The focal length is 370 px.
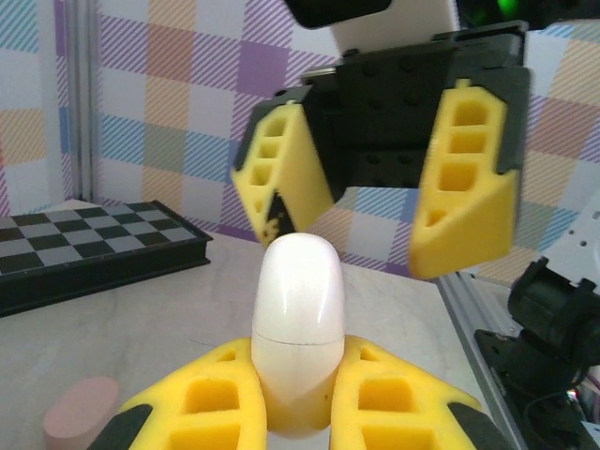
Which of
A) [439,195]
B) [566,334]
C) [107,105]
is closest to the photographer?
[439,195]

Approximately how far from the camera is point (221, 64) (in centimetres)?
66.6

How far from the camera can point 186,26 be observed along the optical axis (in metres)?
0.653

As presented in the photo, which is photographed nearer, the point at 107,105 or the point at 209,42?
the point at 209,42

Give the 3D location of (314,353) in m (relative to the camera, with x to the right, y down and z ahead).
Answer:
(0.004, 0.024, 0.070)

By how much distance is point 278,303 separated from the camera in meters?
0.074

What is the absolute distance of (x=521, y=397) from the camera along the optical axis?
1.311 feet

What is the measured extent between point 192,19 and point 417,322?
0.630m

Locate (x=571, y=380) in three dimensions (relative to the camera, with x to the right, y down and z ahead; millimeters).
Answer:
(291, 162, 383)

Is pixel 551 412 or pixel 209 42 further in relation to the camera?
pixel 209 42

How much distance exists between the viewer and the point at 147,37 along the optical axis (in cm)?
66.8

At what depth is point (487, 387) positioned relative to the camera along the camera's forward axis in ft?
1.377

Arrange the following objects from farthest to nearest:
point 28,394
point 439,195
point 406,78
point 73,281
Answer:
point 73,281 > point 28,394 > point 406,78 > point 439,195

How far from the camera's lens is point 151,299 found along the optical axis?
0.462m

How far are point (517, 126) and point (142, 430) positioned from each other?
119 millimetres

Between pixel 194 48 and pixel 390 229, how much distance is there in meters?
0.496

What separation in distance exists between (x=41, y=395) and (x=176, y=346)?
0.123 m

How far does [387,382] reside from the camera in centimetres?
6.8

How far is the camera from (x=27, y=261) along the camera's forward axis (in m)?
0.416

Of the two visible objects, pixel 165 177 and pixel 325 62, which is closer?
pixel 325 62

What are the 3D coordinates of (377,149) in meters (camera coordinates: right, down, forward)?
(0.041, -0.038, 0.181)

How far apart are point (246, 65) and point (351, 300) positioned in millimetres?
450

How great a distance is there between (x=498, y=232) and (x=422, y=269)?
0.026 meters
